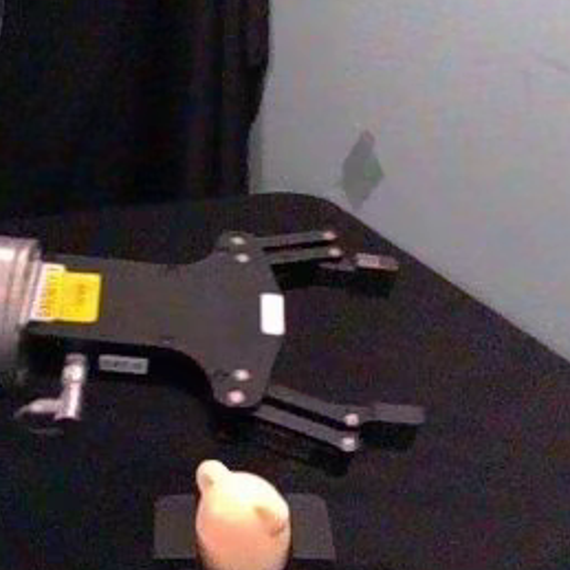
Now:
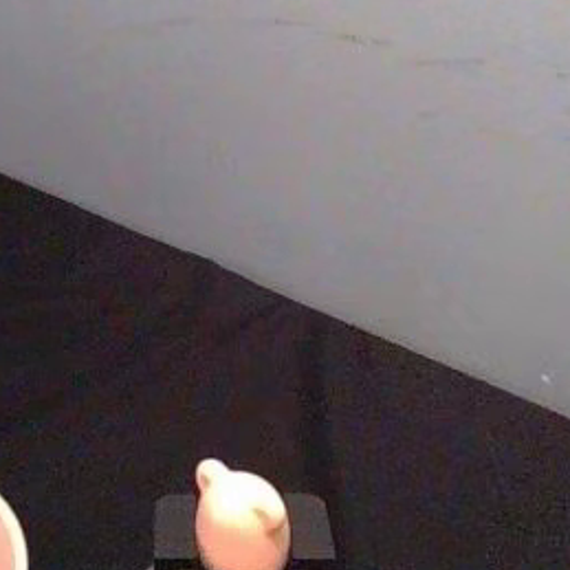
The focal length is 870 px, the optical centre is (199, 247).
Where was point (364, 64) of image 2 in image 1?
out of view
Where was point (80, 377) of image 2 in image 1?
[532, 565]
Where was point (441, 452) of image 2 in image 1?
out of view
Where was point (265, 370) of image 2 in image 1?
out of view
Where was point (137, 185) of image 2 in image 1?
out of view
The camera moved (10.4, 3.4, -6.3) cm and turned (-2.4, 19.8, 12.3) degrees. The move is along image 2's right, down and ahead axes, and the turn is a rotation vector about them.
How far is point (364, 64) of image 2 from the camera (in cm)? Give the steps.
Match in image 1: out of view, so can't triangulate
Depth by eye ≈ 47.7 cm
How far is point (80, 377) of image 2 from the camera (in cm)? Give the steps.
Match in image 1: (532, 565)
Lens distortion: small
Corrected for the turn = (532, 565) rotated by (2.4, -19.8, -12.3) degrees = (266, 462)
Parallax in x = 266 - 80 = 186 px
Pixels from centre = 266 - 199 = 67 px
Depth = (focal length · move right - pixels from centre · move ahead) / parallax = (870 · 10.4 - 67 · (-6.3)) / 186 = (9048 - (-422.1)) / 186 = 9470.1 / 186 = 50.9 cm
